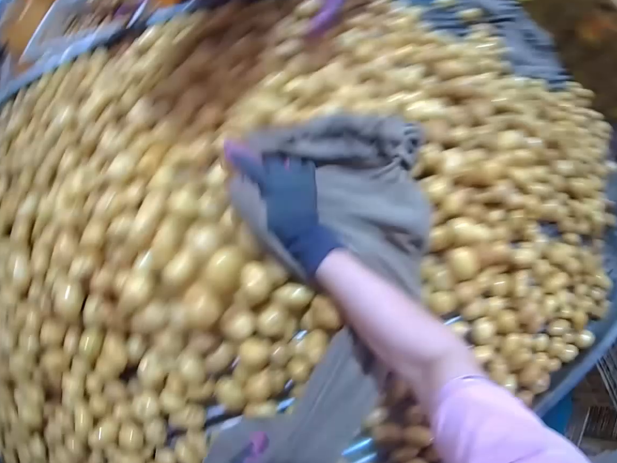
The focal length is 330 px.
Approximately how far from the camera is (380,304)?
33.4cm

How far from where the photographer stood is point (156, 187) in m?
0.42

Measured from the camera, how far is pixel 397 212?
43.6 centimetres

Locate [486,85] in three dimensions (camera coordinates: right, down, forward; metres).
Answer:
(0.349, -0.299, 0.546)

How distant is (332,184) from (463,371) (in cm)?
28.3

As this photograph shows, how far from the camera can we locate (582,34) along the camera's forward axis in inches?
22.13

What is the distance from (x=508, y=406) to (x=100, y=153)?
0.59 meters

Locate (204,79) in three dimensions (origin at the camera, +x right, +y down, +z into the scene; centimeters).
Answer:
(-18.0, -24.7, 48.8)

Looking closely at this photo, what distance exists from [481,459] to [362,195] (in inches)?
13.63

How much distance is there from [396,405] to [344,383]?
0.11 meters

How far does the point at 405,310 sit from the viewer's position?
1.040 ft

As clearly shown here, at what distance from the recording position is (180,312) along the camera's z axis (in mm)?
376

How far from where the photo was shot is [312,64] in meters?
0.51

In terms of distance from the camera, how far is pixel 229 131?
466mm

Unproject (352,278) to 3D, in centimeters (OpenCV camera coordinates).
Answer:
(4.8, 5.2, 35.6)

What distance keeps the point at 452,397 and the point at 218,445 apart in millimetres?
321

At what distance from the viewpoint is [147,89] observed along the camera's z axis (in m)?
0.48
